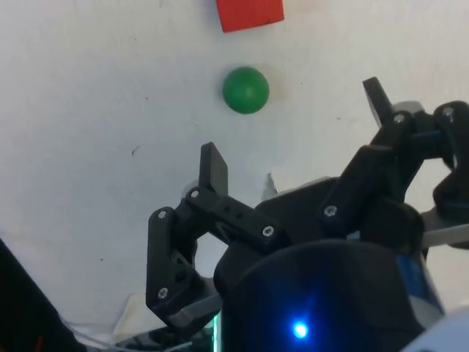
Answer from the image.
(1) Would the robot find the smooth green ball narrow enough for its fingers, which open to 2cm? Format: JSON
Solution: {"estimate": false}
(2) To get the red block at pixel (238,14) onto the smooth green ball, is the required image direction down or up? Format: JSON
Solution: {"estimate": "down"}
